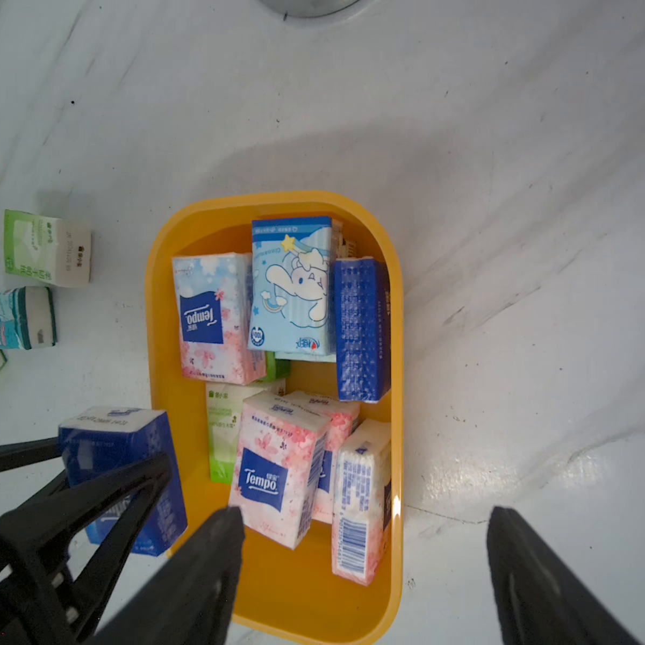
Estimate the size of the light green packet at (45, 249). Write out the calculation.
Physical size ~ 7.5 cm
Endpoints: (4, 242), (90, 258)
Apparent size = sqrt((90 - 4)**2 + (258 - 242)**2) = 87 px
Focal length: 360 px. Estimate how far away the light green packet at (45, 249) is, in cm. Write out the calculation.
Depth = focal length * physical size / apparent size = 360 * 7.5 / 87 = 31.0 cm
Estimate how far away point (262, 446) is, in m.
0.21
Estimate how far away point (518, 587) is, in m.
0.08
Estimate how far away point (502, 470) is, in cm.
23.3
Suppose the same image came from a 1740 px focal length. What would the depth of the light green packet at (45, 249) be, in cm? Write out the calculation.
Depth = focal length * physical size / apparent size = 1740 * 7.5 / 87 = 150.0 cm
